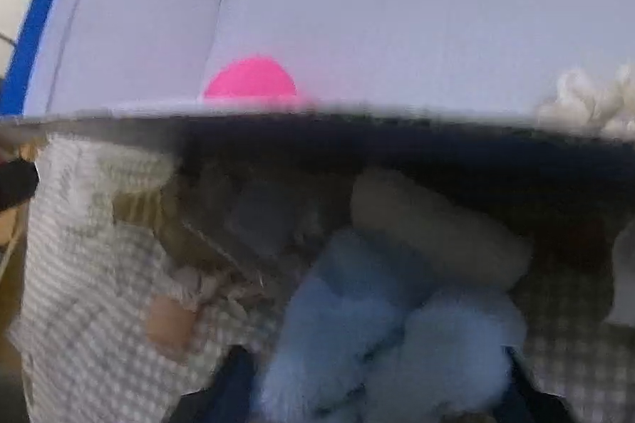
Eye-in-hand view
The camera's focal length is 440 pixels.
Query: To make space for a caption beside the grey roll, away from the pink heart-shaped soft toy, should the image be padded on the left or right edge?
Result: right
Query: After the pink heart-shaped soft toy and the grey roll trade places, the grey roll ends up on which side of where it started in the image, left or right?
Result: left
